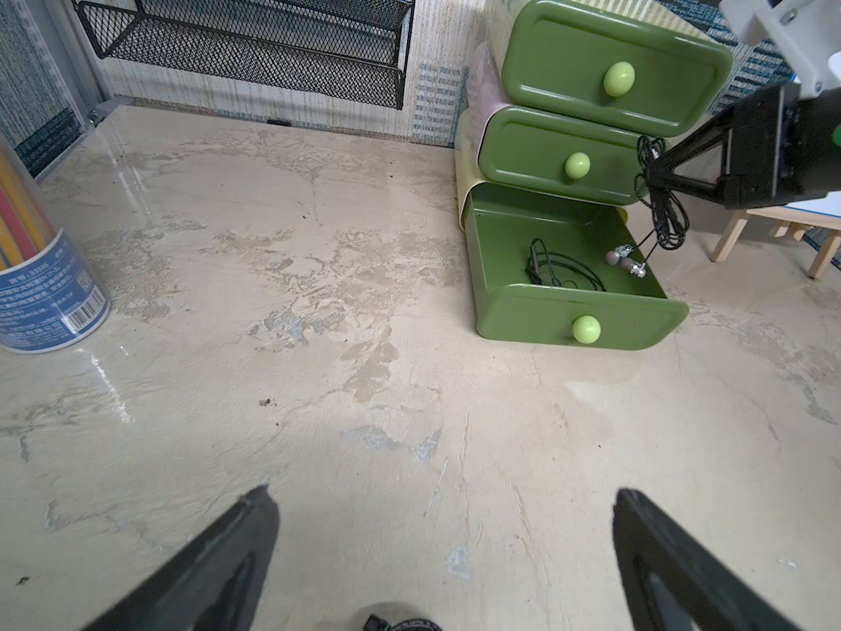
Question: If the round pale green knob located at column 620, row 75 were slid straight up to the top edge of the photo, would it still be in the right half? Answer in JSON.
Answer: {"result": "yes"}

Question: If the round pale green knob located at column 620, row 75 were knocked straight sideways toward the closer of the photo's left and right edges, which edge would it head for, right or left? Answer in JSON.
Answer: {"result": "right"}

